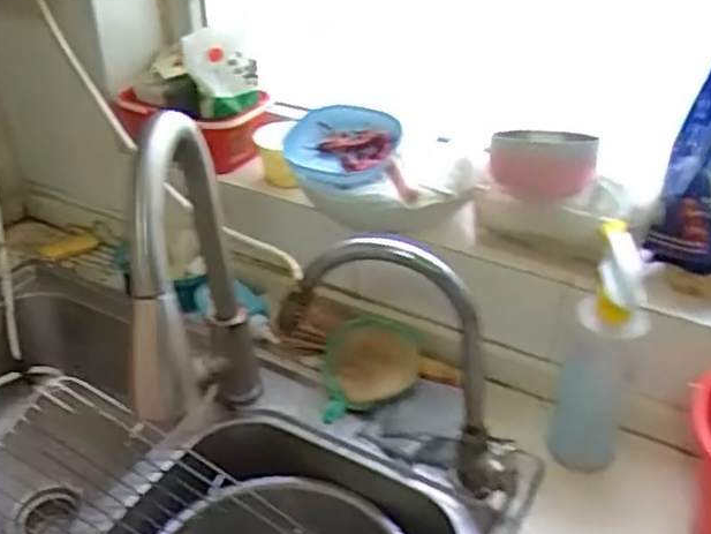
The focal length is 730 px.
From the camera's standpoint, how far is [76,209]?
1163mm

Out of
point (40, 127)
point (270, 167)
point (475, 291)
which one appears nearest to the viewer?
point (475, 291)

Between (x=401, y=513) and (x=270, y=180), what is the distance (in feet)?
1.461

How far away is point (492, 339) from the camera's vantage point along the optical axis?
827mm

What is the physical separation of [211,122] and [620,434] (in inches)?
23.99

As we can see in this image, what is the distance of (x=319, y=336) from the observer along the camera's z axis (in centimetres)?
87.8

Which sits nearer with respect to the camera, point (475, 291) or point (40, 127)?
point (475, 291)

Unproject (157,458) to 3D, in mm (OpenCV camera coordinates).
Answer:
(-215, 207, 789)

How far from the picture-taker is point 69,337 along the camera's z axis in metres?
1.048

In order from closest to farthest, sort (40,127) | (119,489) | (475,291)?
1. (119,489)
2. (475,291)
3. (40,127)

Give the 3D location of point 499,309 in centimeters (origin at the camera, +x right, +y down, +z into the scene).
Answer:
(15.8, 4.6, 80.8)

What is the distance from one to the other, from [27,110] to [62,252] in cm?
26.2

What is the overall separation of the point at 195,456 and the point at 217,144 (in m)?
0.391

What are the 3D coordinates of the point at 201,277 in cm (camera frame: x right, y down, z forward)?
(-20.7, 1.4, 97.1)

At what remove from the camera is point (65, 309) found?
104.2 cm

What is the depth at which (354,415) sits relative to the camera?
0.823 meters

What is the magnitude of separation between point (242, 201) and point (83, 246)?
12.57 inches

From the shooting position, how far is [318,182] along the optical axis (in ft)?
2.829

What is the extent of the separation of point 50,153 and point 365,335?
69.9 centimetres

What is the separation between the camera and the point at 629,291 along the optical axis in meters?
0.655

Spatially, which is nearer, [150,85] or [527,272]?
[527,272]

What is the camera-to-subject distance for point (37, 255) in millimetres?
1092

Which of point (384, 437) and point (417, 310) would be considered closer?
point (384, 437)
